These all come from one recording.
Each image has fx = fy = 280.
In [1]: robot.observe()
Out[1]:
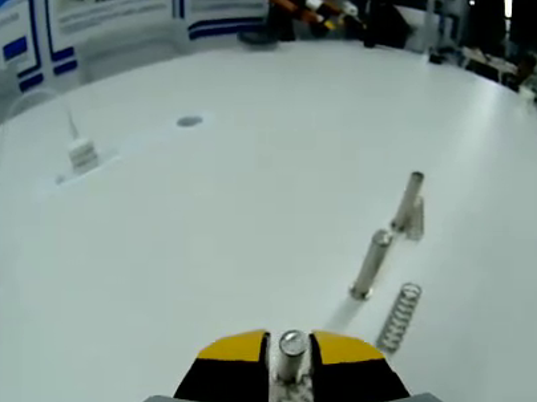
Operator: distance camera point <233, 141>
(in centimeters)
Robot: approximately 35.7 centimetres
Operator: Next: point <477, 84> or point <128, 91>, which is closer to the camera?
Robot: point <128, 91>
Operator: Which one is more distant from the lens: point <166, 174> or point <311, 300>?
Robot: point <166, 174>
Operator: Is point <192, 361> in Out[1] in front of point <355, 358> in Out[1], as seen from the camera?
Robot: nope
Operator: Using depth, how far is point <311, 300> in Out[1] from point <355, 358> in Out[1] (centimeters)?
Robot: approximately 10.4 centimetres
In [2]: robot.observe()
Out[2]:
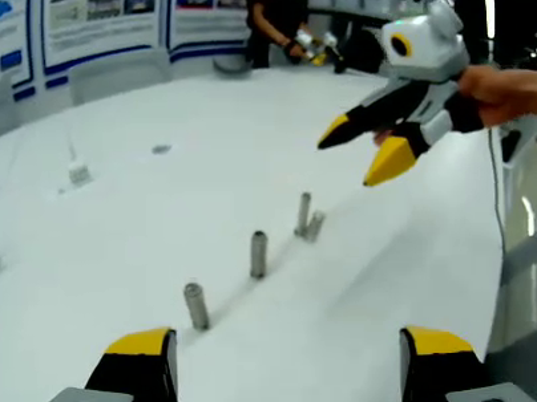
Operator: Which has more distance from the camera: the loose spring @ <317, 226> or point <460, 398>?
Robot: the loose spring @ <317, 226>
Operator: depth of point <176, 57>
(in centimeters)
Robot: approximately 205.7 centimetres
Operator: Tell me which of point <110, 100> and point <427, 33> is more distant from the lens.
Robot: point <110, 100>
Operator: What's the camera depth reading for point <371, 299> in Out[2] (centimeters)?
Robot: approximately 26.7 centimetres
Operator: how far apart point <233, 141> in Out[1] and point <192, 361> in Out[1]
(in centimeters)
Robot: approximately 27.3 centimetres
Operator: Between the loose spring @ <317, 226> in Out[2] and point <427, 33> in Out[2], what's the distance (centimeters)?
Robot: approximately 25.7 centimetres
